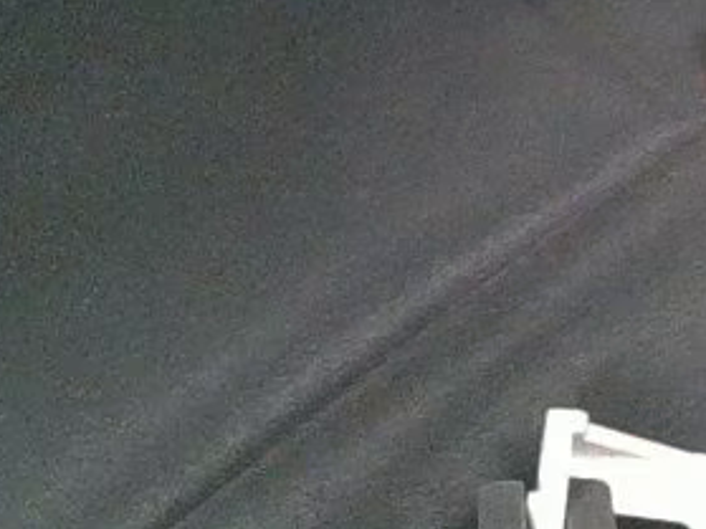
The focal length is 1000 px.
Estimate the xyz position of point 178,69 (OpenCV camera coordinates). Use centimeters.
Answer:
(-4.9, -5.5, 28.3)

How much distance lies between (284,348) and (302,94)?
0.241 ft

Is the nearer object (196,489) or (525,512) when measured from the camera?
(525,512)

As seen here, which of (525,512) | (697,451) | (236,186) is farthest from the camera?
(236,186)

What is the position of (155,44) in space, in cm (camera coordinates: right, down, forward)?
(-5.6, -6.4, 28.9)

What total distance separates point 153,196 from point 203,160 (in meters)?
0.016

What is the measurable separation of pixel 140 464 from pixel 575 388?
0.099m

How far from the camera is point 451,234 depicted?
250 millimetres

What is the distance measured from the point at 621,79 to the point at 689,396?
9.0 cm

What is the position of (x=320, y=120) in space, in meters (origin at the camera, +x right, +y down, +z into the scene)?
(-0.009, -0.039, 0.270)

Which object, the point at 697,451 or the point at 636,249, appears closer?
the point at 697,451

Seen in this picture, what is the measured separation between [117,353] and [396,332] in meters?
0.066

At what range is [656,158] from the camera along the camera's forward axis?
0.252m

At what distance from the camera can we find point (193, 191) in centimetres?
26.5

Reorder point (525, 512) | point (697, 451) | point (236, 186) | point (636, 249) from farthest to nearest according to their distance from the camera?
point (236, 186) → point (636, 249) → point (697, 451) → point (525, 512)

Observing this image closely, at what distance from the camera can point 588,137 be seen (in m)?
0.257

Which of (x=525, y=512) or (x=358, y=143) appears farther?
(x=358, y=143)

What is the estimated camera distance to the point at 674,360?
0.227m

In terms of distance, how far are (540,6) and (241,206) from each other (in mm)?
103

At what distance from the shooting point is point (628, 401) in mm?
225

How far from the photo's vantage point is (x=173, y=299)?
0.252 meters

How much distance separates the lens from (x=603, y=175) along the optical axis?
0.251 meters

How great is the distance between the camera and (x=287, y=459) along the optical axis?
23.0 centimetres
